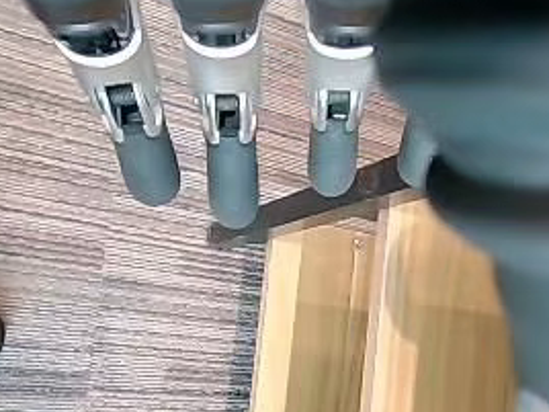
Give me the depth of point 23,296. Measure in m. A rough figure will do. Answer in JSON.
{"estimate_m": 0.52}

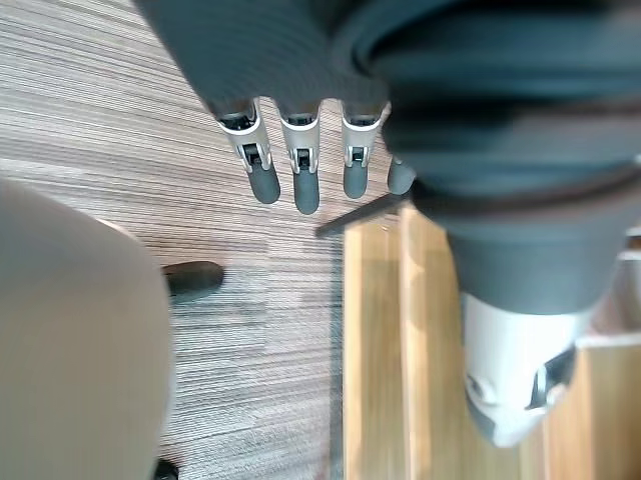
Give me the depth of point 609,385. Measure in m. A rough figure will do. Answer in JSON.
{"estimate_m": 0.27}

